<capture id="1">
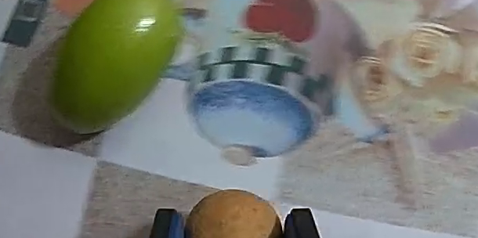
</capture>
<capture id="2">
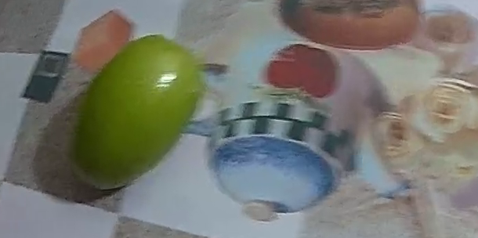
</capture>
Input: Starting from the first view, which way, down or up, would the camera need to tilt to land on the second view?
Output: Up.
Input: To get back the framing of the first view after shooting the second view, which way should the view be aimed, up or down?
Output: Down.
